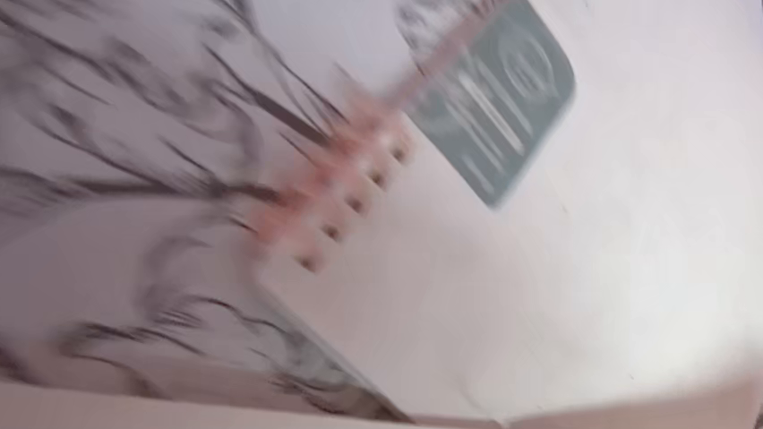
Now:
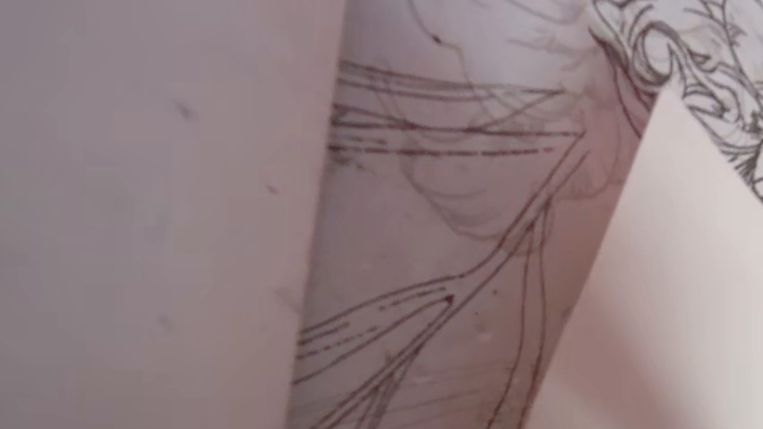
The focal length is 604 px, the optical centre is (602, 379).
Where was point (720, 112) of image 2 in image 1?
out of view
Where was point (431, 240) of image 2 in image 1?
out of view
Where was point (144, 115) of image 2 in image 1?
out of view
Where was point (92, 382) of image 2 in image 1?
out of view
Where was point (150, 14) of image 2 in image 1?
out of view
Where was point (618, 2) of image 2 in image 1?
out of view
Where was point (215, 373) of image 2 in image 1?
out of view
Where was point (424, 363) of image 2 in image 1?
out of view
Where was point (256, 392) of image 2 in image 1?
out of view
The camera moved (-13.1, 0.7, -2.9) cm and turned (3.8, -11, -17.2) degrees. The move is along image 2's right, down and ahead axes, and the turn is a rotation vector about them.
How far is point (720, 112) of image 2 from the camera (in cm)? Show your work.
Same point in image 1: out of view, so can't triangulate
Depth by eye ≈ 13.3 cm
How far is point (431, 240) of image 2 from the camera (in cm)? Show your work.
Same point in image 1: out of view, so can't triangulate
Depth by eye ≈ 9.8 cm
